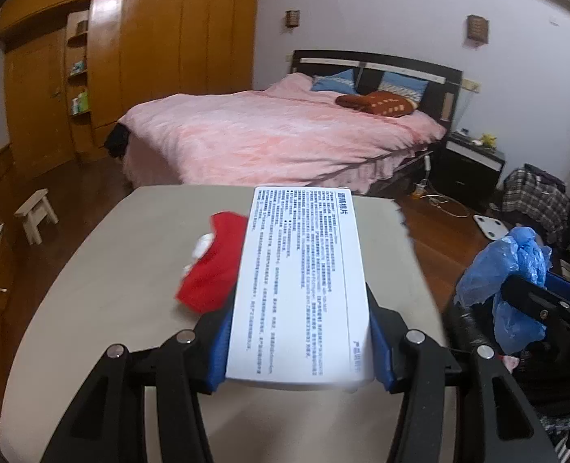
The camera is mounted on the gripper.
<question>Where along the depth axis is the table seen at 108,306, counting from the camera (millimeters)? A rough figure will do. Write numbers in words.</question>
<answer>Two hundred fifty-four millimetres</answer>
<question>Point to a white box.</question>
<answer>299,282</answer>
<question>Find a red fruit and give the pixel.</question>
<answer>Red fruit not found</answer>
